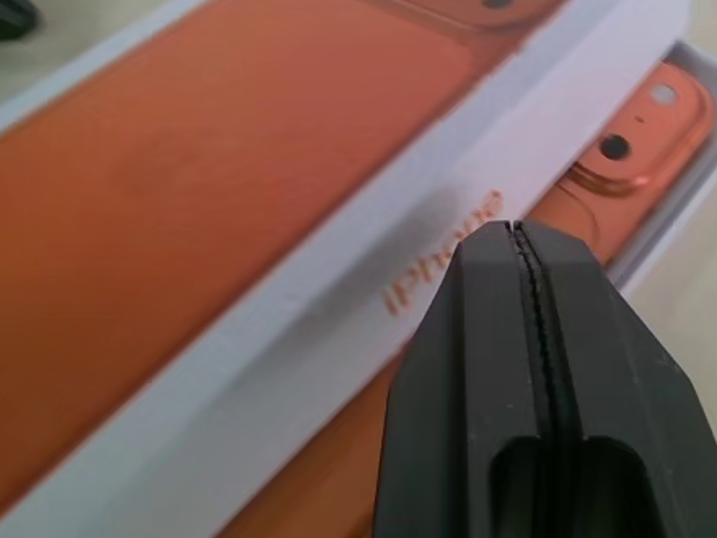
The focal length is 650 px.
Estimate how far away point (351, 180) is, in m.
0.109
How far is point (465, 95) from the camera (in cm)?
11.8
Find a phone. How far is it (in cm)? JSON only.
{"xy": [654, 136], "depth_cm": 14.8}
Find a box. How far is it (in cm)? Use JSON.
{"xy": [147, 489], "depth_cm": 8.8}
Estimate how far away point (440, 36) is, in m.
0.131
